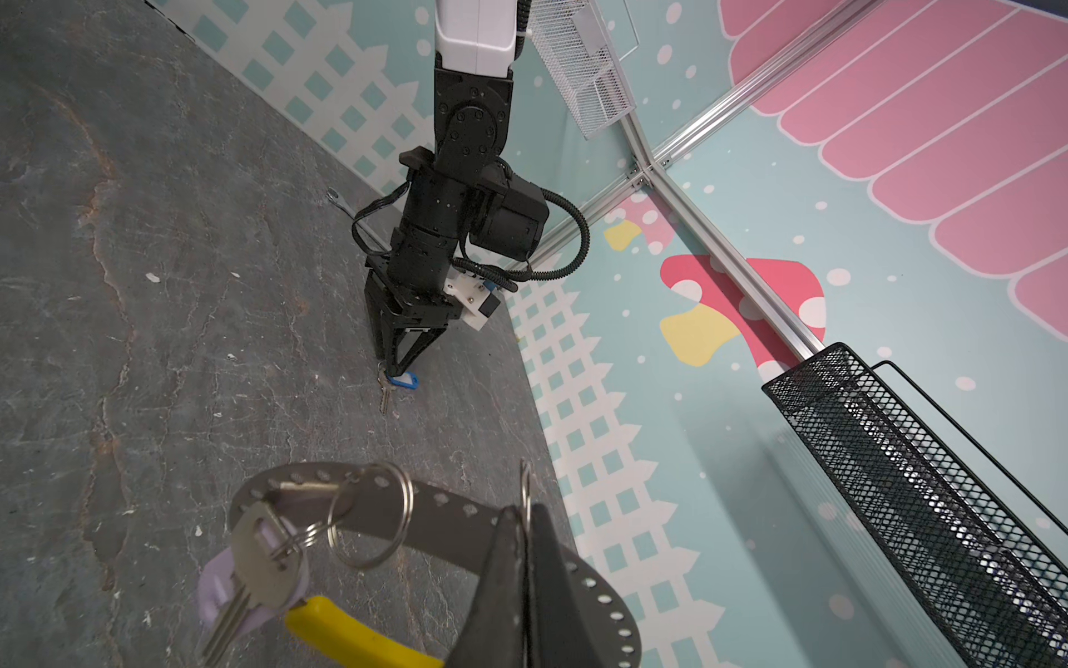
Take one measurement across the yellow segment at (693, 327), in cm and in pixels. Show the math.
Physical span ≈ 8.1 cm
Edges: (681, 314), (715, 351)
Span in the image = sqrt((715 - 681)^2 + (351 - 314)^2) = 50 px
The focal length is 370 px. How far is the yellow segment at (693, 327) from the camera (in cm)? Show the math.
Distance = focal length * physical span / span in the image = 370 * 8.1 / 50 = 59.9 cm
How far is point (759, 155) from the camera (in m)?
0.707
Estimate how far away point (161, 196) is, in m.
0.309
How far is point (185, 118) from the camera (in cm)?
37.3
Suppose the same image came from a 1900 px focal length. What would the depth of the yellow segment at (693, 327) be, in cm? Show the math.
Distance = focal length * physical span / span in the image = 1900 * 8.1 / 50 = 307.8 cm
